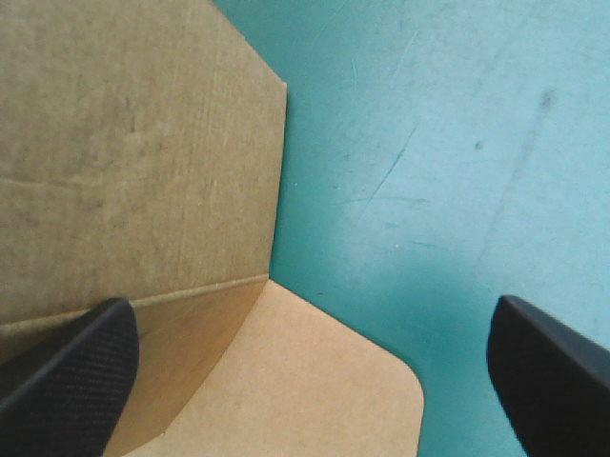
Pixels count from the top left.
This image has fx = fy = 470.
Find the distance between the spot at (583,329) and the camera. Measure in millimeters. 212 mm
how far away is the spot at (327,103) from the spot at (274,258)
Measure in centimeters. 8.8 cm
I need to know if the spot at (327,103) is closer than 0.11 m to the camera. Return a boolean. false
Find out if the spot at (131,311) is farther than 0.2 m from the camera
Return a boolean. false
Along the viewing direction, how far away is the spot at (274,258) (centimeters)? 24.8 cm
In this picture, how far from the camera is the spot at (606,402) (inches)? 3.1 in
